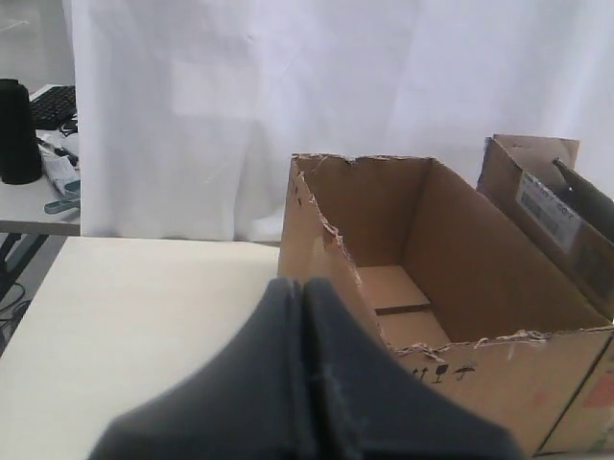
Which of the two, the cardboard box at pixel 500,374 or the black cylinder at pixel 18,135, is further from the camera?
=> Farther: the black cylinder
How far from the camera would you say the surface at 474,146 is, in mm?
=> About 699 mm from the camera.
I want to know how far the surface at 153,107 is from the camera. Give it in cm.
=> I'd estimate 63.7 cm.
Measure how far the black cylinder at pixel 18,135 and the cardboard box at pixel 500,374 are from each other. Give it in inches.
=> Just about 33.0 in.
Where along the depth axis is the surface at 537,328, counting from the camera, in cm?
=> Its depth is about 47.0 cm.
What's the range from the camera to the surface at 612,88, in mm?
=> Depth: 662 mm.
